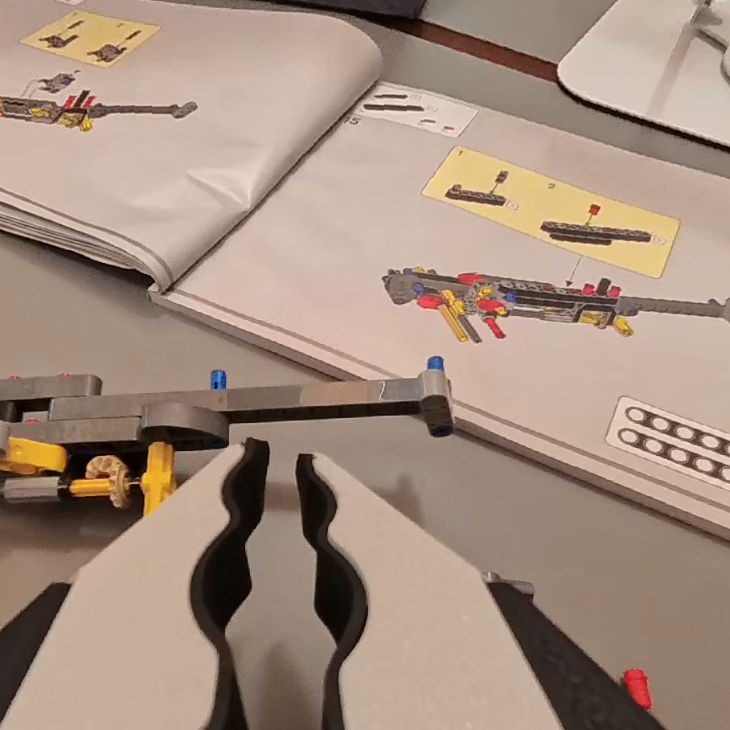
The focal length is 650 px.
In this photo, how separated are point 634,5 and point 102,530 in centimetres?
44.6

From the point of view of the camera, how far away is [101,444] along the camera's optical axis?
0.177 metres

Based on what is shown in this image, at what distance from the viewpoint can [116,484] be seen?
6.68 inches

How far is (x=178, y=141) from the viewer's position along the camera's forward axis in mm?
312

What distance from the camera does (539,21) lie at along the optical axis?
1.498 ft

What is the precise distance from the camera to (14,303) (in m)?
0.246

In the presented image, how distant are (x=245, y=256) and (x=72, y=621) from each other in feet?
0.682

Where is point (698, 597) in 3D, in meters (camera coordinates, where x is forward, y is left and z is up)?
(0.191, -0.096, -0.070)

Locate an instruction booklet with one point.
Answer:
[603,338]

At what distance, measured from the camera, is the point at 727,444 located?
0.757 feet

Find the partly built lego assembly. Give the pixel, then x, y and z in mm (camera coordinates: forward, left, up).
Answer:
(18, 439), at (172, 98, -21)

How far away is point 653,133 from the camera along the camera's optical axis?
1.237 feet

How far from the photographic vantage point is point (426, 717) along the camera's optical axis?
68 millimetres

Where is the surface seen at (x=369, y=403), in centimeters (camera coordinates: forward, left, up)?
(18.4, 0.0, -1.3)
